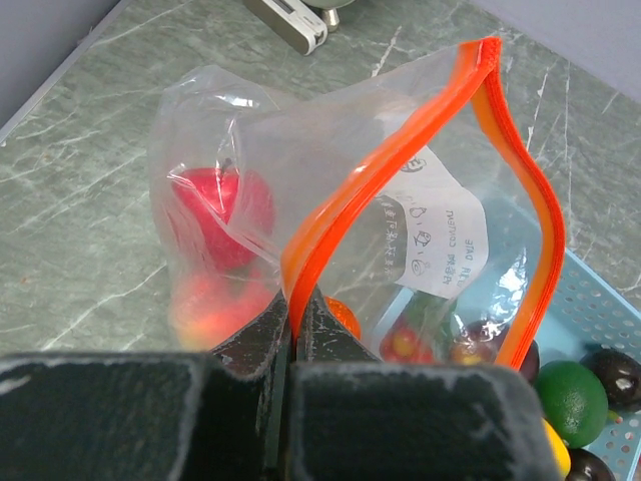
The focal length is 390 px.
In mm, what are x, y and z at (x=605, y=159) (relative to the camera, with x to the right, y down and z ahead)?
(404, -117, 547)

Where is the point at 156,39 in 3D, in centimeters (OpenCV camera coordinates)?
(-17.7, -22.1, 42.2)

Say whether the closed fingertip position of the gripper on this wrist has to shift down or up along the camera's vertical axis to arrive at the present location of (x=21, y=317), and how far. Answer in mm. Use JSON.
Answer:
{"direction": "down", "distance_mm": 42}

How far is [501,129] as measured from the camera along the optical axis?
0.412ft

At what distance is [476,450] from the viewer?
0.030m

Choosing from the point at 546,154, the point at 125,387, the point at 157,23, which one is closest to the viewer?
the point at 125,387

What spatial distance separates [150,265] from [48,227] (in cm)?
9.3

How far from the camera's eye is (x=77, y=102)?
0.381m

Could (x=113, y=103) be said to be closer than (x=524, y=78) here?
Yes

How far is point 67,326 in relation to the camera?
12.81 inches

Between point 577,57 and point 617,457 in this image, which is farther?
point 577,57

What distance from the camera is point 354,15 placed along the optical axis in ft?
1.652

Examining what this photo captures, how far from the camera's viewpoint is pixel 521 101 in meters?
0.537

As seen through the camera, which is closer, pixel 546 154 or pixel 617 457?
pixel 617 457

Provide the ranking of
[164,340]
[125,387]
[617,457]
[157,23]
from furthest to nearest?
1. [157,23]
2. [617,457]
3. [164,340]
4. [125,387]

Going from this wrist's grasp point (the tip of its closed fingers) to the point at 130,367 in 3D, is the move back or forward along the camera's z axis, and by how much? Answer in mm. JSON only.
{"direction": "back", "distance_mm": 115}

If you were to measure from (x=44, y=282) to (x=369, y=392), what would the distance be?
1.254ft

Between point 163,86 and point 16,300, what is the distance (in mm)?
245

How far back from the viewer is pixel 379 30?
0.507 metres

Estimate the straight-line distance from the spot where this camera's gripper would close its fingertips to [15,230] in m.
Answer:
0.325

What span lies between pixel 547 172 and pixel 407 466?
57.5 cm

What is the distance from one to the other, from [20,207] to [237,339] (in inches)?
13.75

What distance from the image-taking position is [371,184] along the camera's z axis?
0.348ft

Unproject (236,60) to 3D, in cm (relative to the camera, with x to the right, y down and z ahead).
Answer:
(-9.3, -20.6, 44.0)

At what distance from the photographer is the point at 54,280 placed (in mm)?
333

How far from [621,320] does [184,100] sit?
0.494 metres

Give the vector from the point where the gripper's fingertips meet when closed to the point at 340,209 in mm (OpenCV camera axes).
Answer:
(4, -28, -41)
